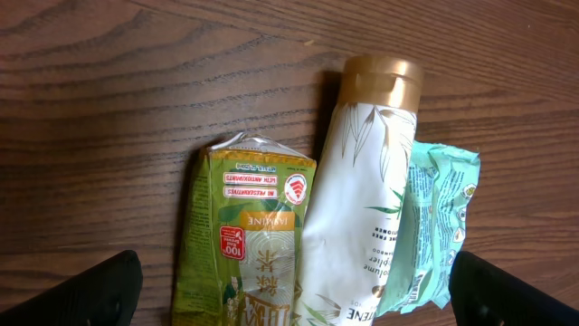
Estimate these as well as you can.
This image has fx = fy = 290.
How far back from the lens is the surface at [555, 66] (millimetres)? 317 millimetres.
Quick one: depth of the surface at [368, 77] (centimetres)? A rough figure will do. 16 centimetres.
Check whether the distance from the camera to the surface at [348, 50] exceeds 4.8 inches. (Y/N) Y.
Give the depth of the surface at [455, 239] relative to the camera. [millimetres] 217 millimetres.
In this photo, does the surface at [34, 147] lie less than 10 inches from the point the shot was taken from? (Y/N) Y.
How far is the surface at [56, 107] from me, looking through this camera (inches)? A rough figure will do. 5 inches.
